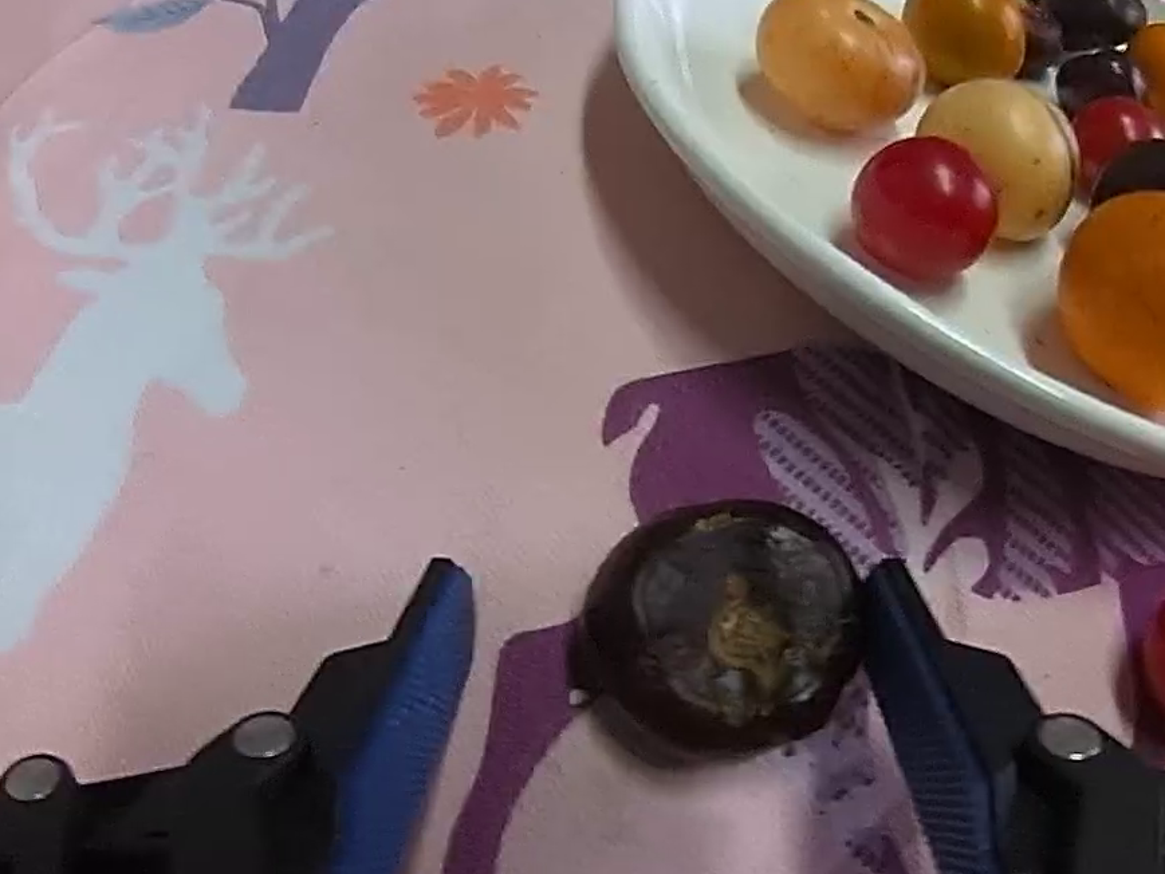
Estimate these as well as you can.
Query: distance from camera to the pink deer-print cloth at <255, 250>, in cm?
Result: 16.8 cm.
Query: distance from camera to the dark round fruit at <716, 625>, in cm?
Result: 10.8 cm.
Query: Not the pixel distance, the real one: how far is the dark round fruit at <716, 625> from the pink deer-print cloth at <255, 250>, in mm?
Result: Straight line: 131 mm.
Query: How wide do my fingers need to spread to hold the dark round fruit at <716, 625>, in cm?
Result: I'd estimate 3.9 cm.
